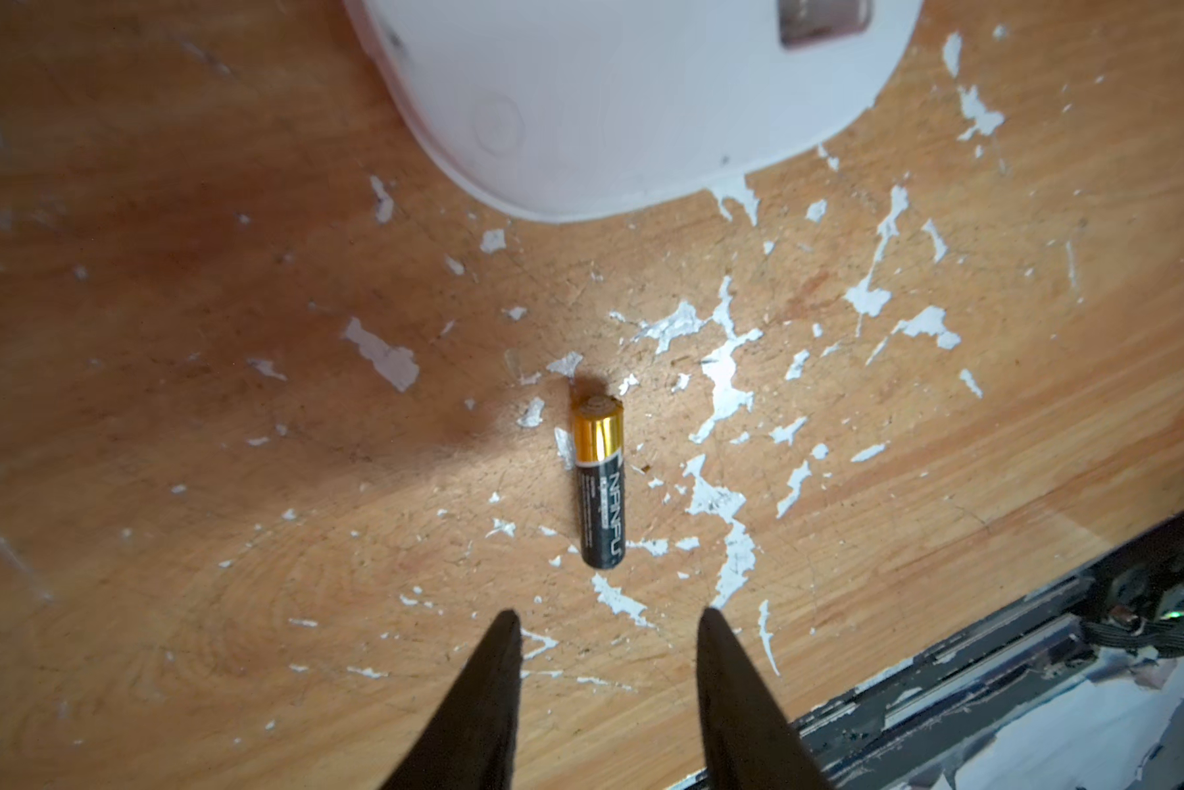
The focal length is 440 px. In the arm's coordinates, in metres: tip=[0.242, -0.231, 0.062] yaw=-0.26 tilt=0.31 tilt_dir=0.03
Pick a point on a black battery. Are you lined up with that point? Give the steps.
Black battery: at (601, 493)
Going straight down, the gripper lands at: (564, 504)
Error right in the image: about 0.008 m
Error up in the image: about 0.012 m
Image right, in the arm's axes = (cos(yaw), sin(yaw)) = (cos(-0.26), sin(-0.26)) = (0.966, -0.257)
Image up, in the arm's axes = (-sin(yaw), cos(yaw)) = (0.257, 0.966)
Move = error right * image right + error up * image up = 0.008 * (0.966, -0.257) + 0.012 * (0.257, 0.966) = (0.011, 0.010) m
Target = tip + move = (0.242, -0.231) + (0.011, 0.010) = (0.253, -0.221) m
Distance to move = sqrt(0.011^2 + 0.010^2) = 0.015 m
Lined up (within 0.02 m)? 0.015 < 0.02, so yes
